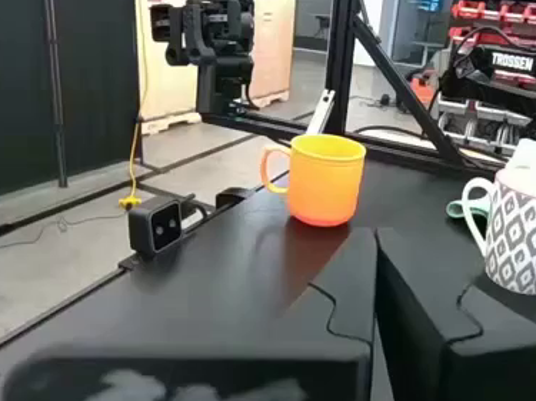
How far away along the pointing direction is the orange mug seen at (x=325, y=179) from the gripper fingertips?
A. 73.3 centimetres
B. 37.5 centimetres
C. 19.2 centimetres
Answer: B
How far to the left or right of where the gripper is pointing is the orange mug seen at (x=325, y=179)?
Answer: Left by 1.0 centimetres.
